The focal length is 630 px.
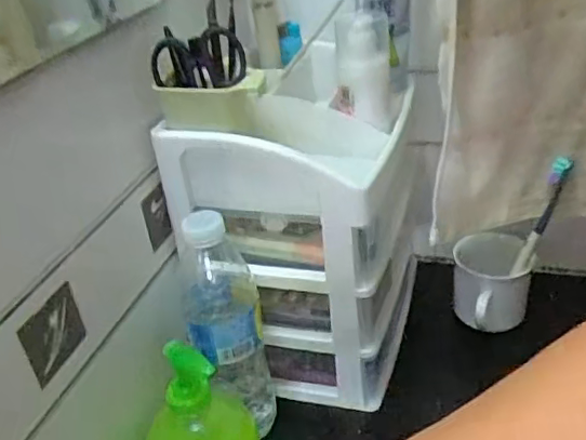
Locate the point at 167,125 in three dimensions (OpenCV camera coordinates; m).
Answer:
(-0.096, -0.072, 0.488)

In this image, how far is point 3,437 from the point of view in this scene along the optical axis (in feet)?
1.598

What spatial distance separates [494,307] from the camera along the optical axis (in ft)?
2.039

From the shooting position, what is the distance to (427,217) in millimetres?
729

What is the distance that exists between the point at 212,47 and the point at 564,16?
0.873 feet

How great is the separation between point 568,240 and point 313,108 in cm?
33.8

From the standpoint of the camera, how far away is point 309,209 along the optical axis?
1.587 ft

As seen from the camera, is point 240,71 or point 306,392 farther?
point 306,392

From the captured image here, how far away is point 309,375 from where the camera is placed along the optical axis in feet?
2.001

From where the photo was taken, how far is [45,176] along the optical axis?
20.89 inches

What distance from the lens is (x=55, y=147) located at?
1.680 feet

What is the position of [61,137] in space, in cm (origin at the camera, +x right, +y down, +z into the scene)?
(-18.3, -6.5, 50.4)

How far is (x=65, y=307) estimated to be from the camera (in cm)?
41.2

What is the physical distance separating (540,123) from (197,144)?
284mm

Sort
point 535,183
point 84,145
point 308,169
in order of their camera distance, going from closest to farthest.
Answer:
point 308,169, point 84,145, point 535,183

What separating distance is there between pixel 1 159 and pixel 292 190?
242 millimetres

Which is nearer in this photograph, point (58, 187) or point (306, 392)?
point (58, 187)

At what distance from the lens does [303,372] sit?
61.0cm

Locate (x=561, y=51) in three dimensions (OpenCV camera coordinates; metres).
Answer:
(0.205, -0.129, 0.483)

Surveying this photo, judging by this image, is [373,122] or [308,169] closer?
[308,169]

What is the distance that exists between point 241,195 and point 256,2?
0.227 m

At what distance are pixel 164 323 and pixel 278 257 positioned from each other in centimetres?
11.3

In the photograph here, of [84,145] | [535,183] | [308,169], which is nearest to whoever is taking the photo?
[308,169]
